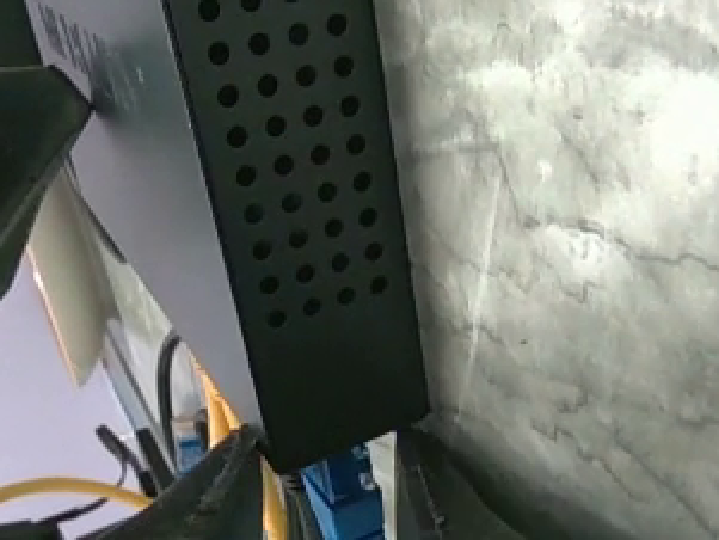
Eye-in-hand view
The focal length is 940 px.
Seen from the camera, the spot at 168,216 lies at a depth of 14.8 cm.
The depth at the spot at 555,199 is 9.2 cm.
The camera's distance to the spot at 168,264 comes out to 16.2 cm.
